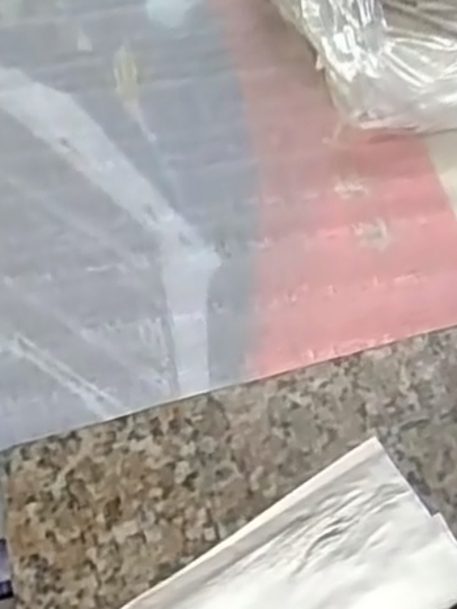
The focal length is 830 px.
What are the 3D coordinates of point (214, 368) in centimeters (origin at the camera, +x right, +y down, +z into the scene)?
(-0.6, 2.6, 33.5)

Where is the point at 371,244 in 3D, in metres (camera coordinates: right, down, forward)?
(0.062, -0.026, 0.357)

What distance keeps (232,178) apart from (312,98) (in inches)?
2.35

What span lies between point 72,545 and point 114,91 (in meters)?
0.213

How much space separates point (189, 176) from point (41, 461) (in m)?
0.145

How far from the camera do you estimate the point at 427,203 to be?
0.365 metres

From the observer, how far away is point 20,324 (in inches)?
13.68

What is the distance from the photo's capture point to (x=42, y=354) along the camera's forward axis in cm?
34.2

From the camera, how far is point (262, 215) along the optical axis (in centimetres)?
36.2

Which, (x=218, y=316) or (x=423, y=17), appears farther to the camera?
(x=423, y=17)

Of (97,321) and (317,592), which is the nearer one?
(317,592)

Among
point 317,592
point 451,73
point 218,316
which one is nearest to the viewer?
point 317,592

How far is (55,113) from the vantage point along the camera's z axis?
0.389 m

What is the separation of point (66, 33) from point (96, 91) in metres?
0.040

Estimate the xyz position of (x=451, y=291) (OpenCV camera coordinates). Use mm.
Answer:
(93, -6, 344)

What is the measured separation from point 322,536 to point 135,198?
0.171 metres

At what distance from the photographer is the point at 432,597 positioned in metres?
0.262

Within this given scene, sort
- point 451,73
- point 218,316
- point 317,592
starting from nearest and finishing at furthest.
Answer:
point 317,592 < point 218,316 < point 451,73

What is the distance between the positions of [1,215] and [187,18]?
138 mm

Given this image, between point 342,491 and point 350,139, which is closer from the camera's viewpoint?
point 342,491

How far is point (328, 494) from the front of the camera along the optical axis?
275 mm

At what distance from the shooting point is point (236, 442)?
0.965ft

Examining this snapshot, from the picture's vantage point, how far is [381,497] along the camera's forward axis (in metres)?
0.276
